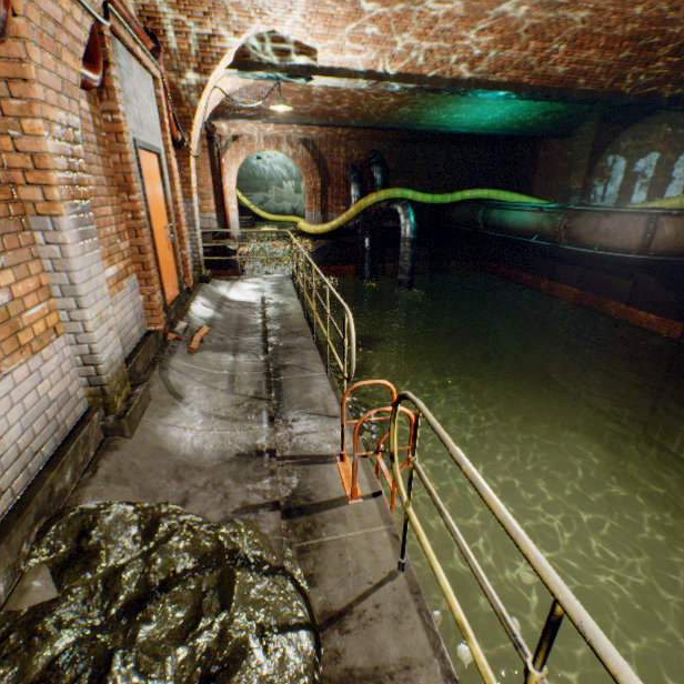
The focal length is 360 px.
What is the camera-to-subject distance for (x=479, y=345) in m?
17.4

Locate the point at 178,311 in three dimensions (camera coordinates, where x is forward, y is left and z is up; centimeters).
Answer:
(569, 261, 49)

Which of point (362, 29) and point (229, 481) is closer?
point (229, 481)

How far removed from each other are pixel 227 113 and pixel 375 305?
884 cm

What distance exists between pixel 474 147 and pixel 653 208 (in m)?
10.6

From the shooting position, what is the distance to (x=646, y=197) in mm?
11821

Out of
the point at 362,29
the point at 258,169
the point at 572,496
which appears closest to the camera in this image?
the point at 362,29

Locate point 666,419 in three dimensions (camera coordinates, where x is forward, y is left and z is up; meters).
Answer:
(9.94, -9.13, -2.17)

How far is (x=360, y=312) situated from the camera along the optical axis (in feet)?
51.2

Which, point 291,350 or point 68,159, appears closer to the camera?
point 68,159

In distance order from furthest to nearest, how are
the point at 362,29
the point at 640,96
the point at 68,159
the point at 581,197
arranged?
the point at 581,197
the point at 640,96
the point at 362,29
the point at 68,159

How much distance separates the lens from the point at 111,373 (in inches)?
116

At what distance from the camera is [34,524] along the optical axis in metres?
2.05

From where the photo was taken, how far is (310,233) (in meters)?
17.2

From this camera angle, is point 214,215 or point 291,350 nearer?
point 291,350

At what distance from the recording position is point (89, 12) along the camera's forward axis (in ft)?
7.77

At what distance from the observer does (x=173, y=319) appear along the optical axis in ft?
17.7

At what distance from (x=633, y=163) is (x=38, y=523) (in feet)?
56.3

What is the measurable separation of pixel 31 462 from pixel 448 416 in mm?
12620

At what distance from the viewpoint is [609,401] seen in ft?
37.4

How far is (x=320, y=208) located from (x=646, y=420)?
47.8 feet

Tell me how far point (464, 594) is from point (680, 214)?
33.0ft

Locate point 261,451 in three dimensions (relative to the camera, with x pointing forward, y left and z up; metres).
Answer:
(3.31, 0.74, -1.01)
